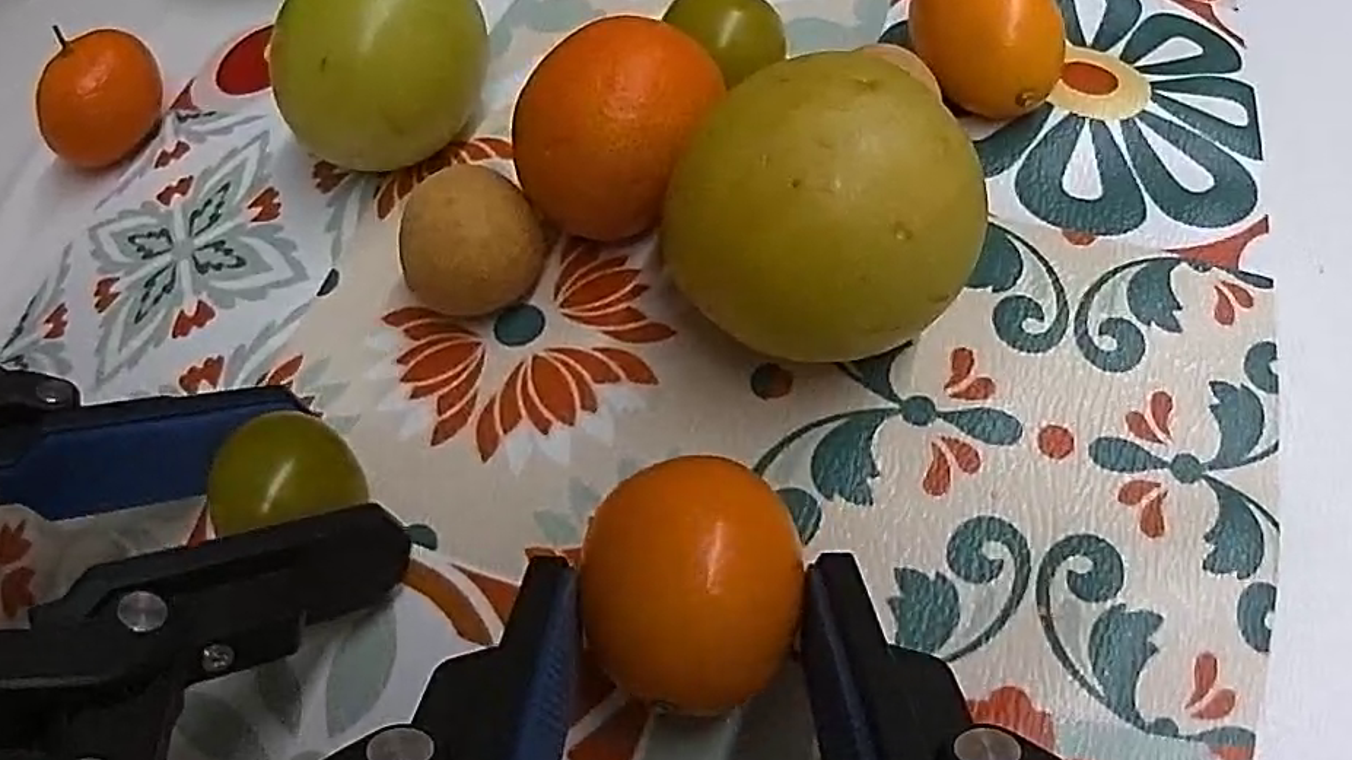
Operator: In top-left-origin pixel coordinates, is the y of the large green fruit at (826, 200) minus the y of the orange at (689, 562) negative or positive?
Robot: negative
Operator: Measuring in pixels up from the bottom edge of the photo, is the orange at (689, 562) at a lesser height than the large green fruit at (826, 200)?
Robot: yes
